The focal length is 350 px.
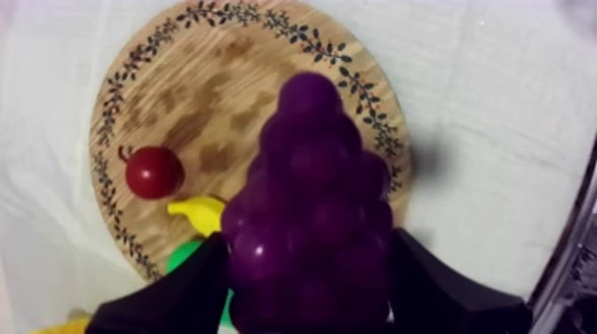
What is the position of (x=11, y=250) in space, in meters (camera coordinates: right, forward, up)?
(-0.485, 0.416, -0.137)

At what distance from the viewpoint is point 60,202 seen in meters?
0.367

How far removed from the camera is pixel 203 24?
280mm

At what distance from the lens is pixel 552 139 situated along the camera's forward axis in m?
0.248

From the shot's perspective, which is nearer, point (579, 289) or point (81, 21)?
point (579, 289)

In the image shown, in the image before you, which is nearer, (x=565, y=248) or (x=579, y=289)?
(x=579, y=289)

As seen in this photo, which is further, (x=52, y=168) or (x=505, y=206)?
(x=52, y=168)

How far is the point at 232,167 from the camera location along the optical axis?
1.014 feet

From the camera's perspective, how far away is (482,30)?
24.4 centimetres

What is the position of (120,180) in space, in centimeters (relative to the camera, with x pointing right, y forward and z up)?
(-19.0, 33.1, -1.2)

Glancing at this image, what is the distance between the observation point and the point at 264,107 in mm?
293

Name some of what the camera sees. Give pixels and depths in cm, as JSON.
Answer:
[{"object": "small red fruit", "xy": [154, 172], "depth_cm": 28.1}]

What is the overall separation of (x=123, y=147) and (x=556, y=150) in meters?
0.424

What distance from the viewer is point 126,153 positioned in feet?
1.067

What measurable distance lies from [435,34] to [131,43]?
0.928 ft

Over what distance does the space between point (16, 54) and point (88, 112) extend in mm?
189

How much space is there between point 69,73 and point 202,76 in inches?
7.45

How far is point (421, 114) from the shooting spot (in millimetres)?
268
